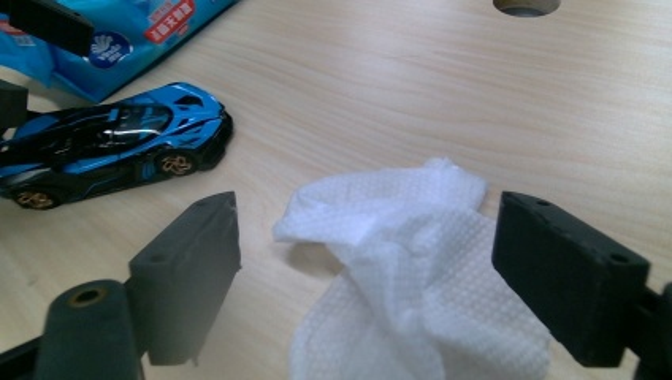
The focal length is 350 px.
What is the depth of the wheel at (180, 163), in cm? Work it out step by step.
Actual size: about 2.3 cm
Opposite edges: (156, 163), (195, 163)
Size in pixels = 195 - 156 = 39 px
Depth = focal length * actual size / size in pixels = 350 * 2.3 / 39 = 20.6 cm
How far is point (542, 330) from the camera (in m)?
0.120
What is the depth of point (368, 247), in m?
0.132
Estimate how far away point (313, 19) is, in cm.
30.7
